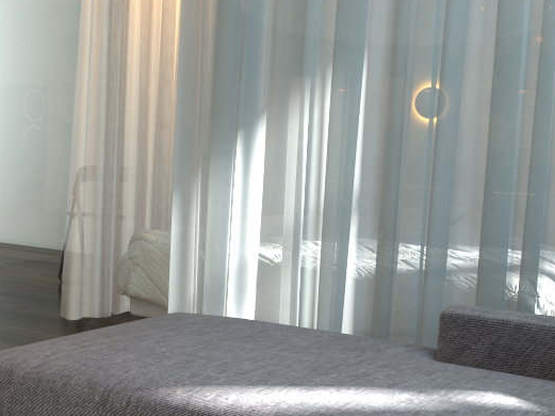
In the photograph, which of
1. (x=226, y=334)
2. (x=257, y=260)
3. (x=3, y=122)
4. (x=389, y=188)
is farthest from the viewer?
(x=3, y=122)

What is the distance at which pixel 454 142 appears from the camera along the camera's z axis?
2818 millimetres

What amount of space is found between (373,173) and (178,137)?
740mm

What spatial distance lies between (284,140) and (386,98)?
0.37m

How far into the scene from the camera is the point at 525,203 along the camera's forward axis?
2724 millimetres

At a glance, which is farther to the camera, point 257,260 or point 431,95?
point 257,260

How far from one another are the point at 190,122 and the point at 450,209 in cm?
97

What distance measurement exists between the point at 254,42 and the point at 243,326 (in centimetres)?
99

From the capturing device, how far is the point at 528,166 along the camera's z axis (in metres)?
2.72

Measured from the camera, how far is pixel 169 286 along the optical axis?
3.33 meters

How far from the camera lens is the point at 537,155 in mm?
2706

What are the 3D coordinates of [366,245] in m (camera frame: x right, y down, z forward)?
(0.28, 0.12, 2.96)

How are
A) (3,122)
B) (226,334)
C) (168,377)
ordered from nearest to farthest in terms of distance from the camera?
(168,377)
(226,334)
(3,122)

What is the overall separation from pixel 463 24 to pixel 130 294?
1.50m

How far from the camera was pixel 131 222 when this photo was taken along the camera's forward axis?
3.40 meters

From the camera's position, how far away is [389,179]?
2918 millimetres

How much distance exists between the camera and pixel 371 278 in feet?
9.70

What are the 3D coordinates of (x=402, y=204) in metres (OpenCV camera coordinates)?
(0.38, -0.01, 2.90)

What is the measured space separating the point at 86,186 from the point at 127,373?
151cm

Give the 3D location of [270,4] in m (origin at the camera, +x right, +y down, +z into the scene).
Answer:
(-0.03, -0.66, 3.10)

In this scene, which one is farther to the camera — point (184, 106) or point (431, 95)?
point (184, 106)

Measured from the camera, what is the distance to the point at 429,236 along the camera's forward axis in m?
2.86
